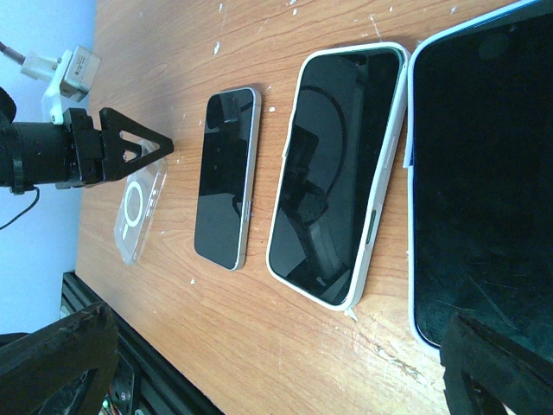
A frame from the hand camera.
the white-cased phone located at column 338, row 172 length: 15.2 centimeters.
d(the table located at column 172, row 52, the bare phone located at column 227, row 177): 19.8 centimeters.
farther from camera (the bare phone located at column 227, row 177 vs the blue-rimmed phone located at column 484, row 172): The bare phone.
